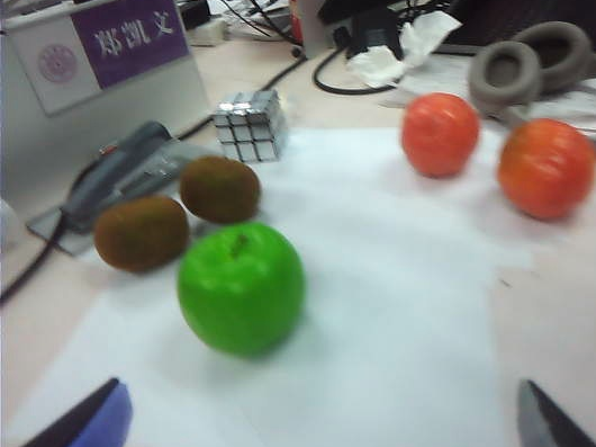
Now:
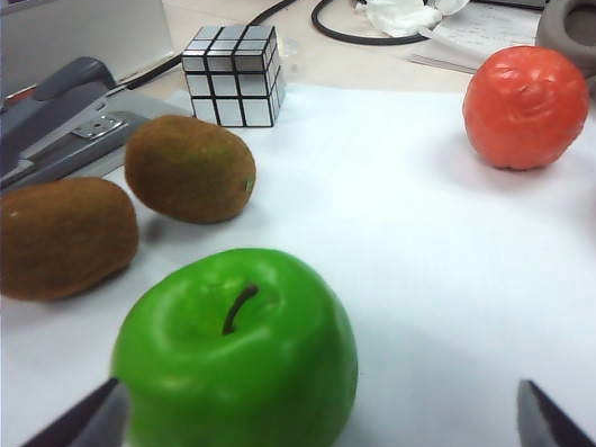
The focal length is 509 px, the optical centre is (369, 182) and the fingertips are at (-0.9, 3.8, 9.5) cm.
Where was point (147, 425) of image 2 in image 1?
[195, 304]
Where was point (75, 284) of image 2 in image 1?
[154, 258]
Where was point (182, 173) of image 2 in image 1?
[215, 192]
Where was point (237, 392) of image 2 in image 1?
[237, 285]
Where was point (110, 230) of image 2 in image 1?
[173, 226]
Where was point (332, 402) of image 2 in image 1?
[287, 294]
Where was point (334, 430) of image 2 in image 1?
[291, 315]
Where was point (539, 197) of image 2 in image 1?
[448, 194]
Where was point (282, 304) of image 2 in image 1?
[260, 245]
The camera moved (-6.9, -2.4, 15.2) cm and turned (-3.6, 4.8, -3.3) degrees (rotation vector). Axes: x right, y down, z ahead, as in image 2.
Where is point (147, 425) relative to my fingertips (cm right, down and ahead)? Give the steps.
Same point in image 1: (195, 304)
Lens distortion: small
Corrected for the turn = (195, 304) rotated by (3.6, -4.8, 3.3) degrees = (142, 263)
Shift in y = 263 - 425 = -162 px
Pixels from centre = 263 - 182 = 81 px
Depth = (focal length * move down - pixels from centre * move ahead) / shift = (509 * (-2.4) - 81 * 15.2) / (-162) = (-1221.6 - 1231.2) / (-162) = -2452.8 / (-162) = 15.1 cm
Right of the camera = (x - centre x) * depth / focal length = (147 - 369) * 15.1 / 509 = -6.6 cm
Down from the camera = (y - centre y) * depth / focal length = (425 - 182) * 15.1 / 509 = 7.2 cm
From the fingertips = (right, down, depth) - fingertips = (-6.6, 7.2, 15.1) - (-0.9, 3.8, 9.5) = (-5.7, 3.4, 5.6) cm
If I closed now, would that point be between the fingertips? no
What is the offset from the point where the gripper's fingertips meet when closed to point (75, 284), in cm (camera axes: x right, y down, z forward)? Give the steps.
Same point in image 1: (154, 258)
Lens distortion: small
Corrected for the turn = (154, 258) rotated by (3.6, -4.8, 3.3) degrees = (100, 214)
Shift in y = 214 - 284 = -70 px
Pixels from centre = 214 - 182 = 32 px
Depth = (focal length * move down - pixels from centre * move ahead) / shift = (509 * (-2.4) - 32 * 15.2) / (-70) = (-1221.6 - 486.4) / (-70) = -1708 / (-70) = 24.4 cm
Right of the camera = (x - centre x) * depth / focal length = (75 - 369) * 24.4 / 509 = -14.1 cm
Down from the camera = (y - centre y) * depth / focal length = (284 - 182) * 24.4 / 509 = 4.9 cm
From the fingertips = (right, down, depth) - fingertips = (-14.1, 4.9, 24.4) - (-0.9, 3.8, 9.5) = (-13.2, 1.1, 14.9) cm
If I closed now, would that point be between the fingertips? no
